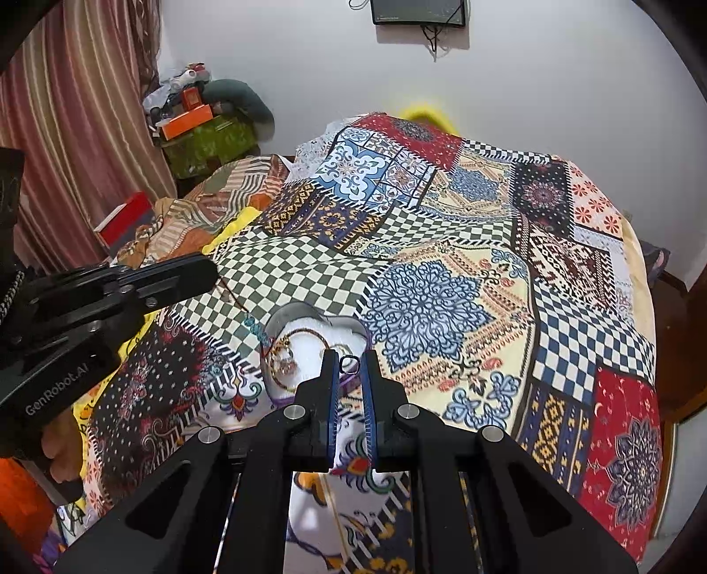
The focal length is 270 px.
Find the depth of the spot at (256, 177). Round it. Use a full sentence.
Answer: The picture puts the spot at (256, 177) at a depth of 0.91 m.
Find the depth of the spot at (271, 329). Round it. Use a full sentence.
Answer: The picture puts the spot at (271, 329) at a depth of 0.25 m.
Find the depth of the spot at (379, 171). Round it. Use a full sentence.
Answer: The picture puts the spot at (379, 171) at a depth of 0.48 m.
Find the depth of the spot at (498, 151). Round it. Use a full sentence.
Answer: The picture puts the spot at (498, 151) at a depth of 0.55 m.
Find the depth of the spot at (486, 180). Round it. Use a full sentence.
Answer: The picture puts the spot at (486, 180) at a depth of 0.52 m.
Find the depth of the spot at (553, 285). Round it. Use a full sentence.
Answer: The picture puts the spot at (553, 285) at a depth of 0.27 m.
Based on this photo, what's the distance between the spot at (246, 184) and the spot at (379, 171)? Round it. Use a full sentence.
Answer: As the crow flies, the spot at (246, 184) to the spot at (379, 171) is 0.62 m.
